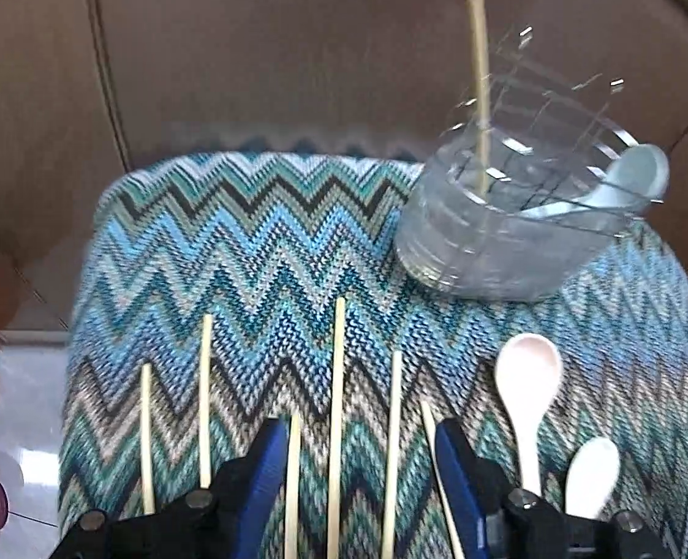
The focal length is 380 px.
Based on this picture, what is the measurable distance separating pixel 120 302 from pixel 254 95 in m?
0.187

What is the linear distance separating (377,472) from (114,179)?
355mm

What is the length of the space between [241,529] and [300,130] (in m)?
0.304

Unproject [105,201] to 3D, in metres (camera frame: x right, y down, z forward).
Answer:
(-0.199, -0.072, 0.265)

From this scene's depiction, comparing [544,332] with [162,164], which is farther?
[162,164]

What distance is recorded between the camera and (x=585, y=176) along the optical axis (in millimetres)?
204

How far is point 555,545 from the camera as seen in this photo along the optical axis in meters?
0.052

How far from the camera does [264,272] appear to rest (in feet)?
0.806

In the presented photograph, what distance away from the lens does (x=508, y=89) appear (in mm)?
187

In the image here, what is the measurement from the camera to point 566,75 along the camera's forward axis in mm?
247

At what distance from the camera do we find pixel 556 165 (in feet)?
0.700

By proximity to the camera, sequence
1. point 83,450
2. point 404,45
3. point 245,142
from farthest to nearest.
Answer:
1. point 245,142
2. point 404,45
3. point 83,450

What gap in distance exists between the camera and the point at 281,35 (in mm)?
231

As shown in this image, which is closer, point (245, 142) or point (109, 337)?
point (109, 337)

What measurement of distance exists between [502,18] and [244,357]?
299mm

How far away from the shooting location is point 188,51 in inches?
9.10

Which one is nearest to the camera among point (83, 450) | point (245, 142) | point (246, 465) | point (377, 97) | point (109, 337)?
point (246, 465)

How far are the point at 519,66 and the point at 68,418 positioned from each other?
15.75 inches

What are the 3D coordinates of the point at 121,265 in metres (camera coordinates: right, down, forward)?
(-0.151, -0.014, 0.224)

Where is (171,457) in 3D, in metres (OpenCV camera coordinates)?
(-0.095, 0.093, 0.172)

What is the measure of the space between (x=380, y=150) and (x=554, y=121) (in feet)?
0.543

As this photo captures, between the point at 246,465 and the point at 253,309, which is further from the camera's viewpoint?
the point at 253,309

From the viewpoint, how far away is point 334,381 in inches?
8.31
